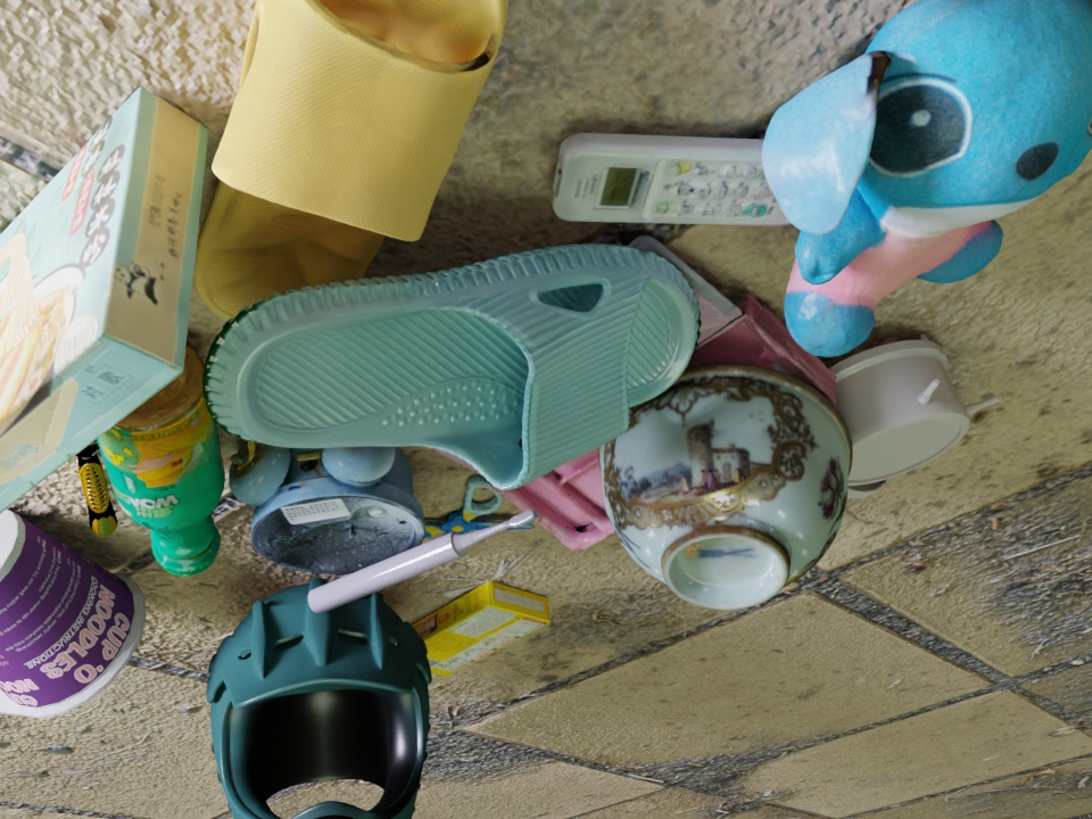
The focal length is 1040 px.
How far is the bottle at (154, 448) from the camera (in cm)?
65.9
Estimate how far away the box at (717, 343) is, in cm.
67.0
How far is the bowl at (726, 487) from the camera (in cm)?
63.0
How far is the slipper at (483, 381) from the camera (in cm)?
52.0
